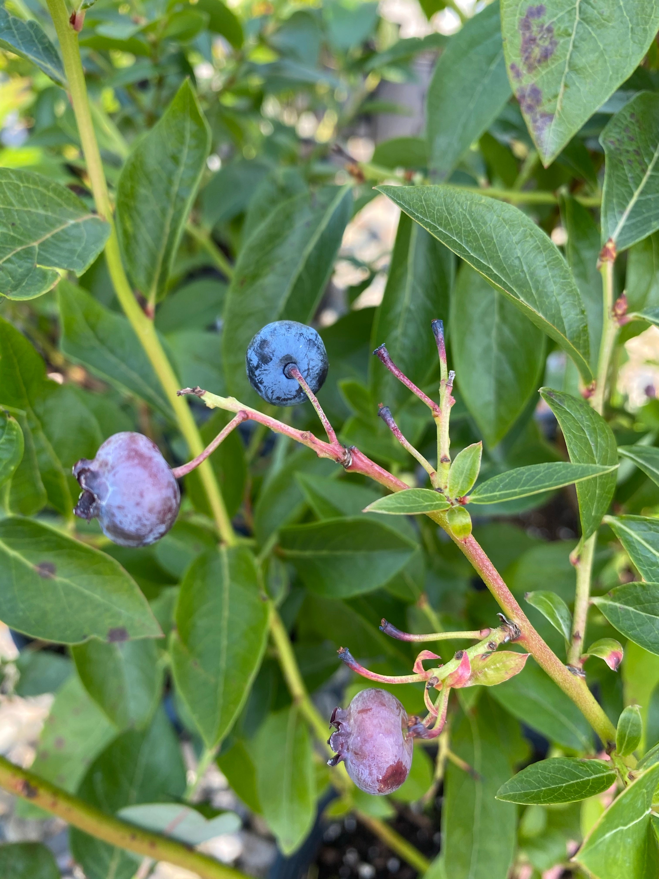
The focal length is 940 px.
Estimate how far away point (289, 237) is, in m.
0.188
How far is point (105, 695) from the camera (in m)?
0.189
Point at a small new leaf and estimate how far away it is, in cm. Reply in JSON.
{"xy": [534, 480], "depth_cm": 11.2}
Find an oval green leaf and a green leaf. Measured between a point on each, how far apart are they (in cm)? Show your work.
Oval green leaf: pixel (558, 781), depth ≈ 12.1 cm
Green leaf: pixel (161, 191), depth ≈ 16.0 cm
Offset across the image ≈ 10.4 cm
Depth offset = 16.0 - 12.1 = 3.9 cm
Total distance = √(offset across the image² + depth offset²) = √(10.4² + 3.9²) = 11.1 cm
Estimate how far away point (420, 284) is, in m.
0.180
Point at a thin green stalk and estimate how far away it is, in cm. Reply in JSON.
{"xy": [599, 406], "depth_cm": 14.8}
